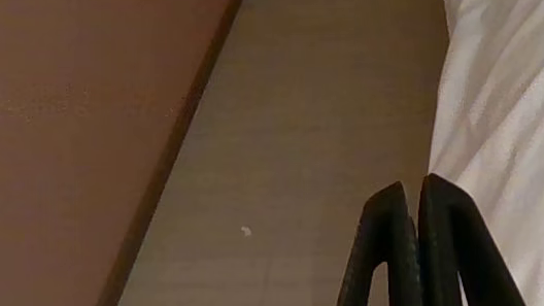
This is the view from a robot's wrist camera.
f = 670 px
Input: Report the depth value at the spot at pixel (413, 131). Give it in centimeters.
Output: approx. 137.6 centimeters
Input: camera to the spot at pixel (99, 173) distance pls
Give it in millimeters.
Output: approx. 1189 millimeters
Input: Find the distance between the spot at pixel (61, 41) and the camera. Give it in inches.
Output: approx. 43.9 inches
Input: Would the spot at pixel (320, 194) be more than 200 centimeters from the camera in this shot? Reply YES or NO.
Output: NO
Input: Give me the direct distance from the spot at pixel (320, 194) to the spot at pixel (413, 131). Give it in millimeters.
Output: approx. 253 millimeters
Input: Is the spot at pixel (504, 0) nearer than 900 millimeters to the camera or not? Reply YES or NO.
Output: YES
